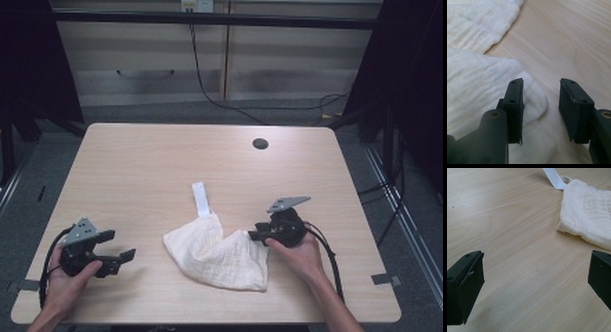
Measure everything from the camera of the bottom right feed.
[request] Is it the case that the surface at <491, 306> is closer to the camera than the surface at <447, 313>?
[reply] No.
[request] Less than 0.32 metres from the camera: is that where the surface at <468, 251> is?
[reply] Yes.
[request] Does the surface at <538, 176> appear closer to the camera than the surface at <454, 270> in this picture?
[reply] No.
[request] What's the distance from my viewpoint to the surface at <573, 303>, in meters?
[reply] 0.140
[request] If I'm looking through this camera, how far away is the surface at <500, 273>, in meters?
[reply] 0.146
